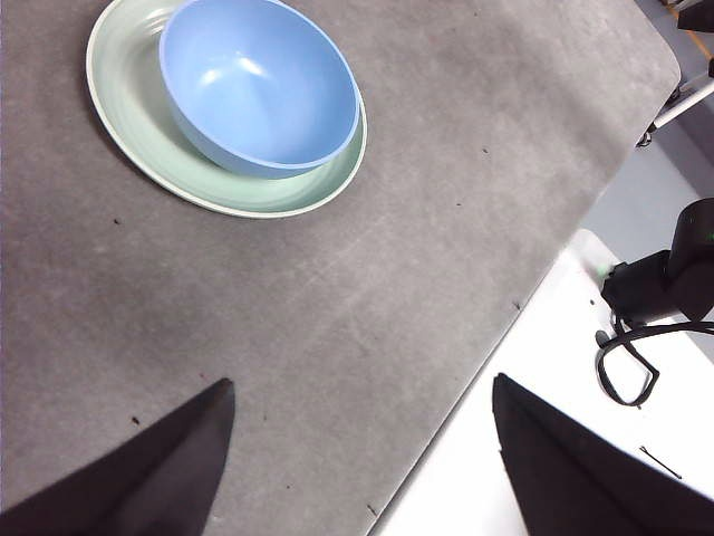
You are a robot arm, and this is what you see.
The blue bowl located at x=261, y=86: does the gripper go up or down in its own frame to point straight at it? up
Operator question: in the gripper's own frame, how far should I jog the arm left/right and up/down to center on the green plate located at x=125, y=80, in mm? left by 165 mm, up by 69 mm
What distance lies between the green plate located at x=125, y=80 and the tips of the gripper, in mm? roughly 320 mm
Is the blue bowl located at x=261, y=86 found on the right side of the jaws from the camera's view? no
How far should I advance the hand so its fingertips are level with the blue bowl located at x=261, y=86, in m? roughly 0.324 m
